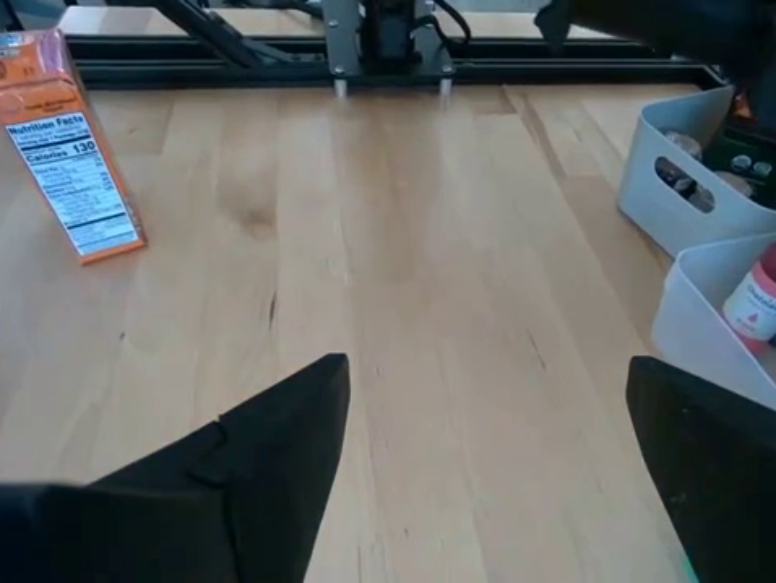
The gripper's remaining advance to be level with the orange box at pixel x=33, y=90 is 0.193 m.
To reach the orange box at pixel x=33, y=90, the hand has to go left.
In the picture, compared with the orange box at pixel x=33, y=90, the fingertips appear lower.
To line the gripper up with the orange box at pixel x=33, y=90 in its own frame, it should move 0.224 m left and 0.057 m up.
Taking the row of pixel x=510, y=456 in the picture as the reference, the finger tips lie above it.
